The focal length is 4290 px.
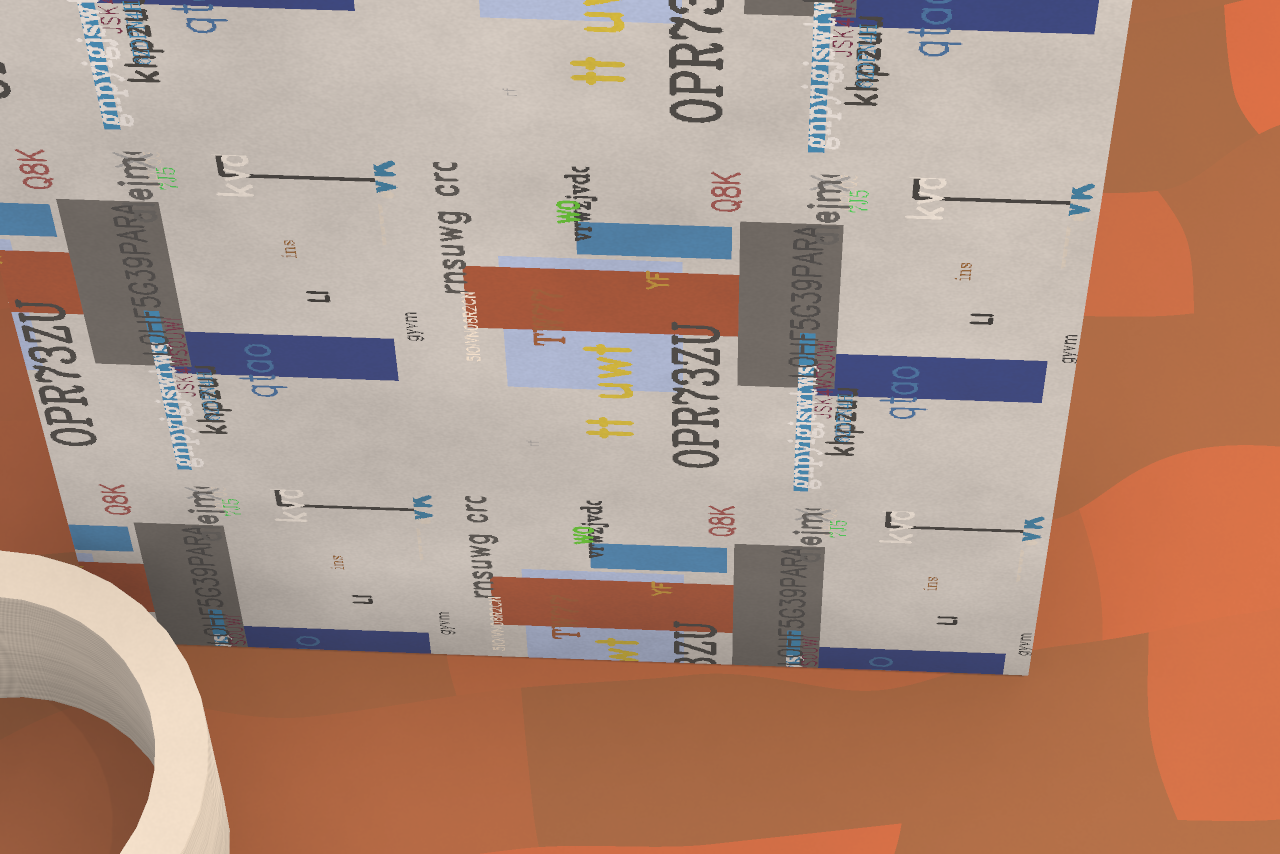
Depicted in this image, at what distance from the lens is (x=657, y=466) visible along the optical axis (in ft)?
2.820

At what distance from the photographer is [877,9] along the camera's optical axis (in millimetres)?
718

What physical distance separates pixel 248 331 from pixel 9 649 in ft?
0.423

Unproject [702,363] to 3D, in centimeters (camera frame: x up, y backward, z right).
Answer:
(1.2, -82.3, 1.2)

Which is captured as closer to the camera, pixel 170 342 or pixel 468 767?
pixel 170 342

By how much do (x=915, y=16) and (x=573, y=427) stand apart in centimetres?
15.7

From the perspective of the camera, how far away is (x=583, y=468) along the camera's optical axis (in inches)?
33.92

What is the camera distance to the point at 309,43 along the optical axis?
2.411 ft

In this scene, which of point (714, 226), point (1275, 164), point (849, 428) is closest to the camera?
point (714, 226)

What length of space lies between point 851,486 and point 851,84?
14.4 centimetres

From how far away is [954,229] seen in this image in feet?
2.550

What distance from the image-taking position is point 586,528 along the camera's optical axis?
0.884m

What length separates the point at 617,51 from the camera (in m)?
0.733

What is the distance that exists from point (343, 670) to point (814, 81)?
0.247m

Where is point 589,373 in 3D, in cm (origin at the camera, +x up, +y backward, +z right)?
(1.0, -82.8, -1.0)

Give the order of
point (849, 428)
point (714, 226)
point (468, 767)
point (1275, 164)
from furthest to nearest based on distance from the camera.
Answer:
1. point (1275, 164)
2. point (468, 767)
3. point (849, 428)
4. point (714, 226)

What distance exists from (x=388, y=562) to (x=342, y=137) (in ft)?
0.532

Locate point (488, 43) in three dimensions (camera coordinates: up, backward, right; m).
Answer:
(0.065, -0.732, -0.026)

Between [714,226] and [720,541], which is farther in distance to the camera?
[720,541]

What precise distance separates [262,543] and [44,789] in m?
0.078

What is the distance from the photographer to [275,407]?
84.6 centimetres

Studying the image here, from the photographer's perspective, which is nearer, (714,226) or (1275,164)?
(714,226)

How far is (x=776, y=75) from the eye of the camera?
0.737 meters
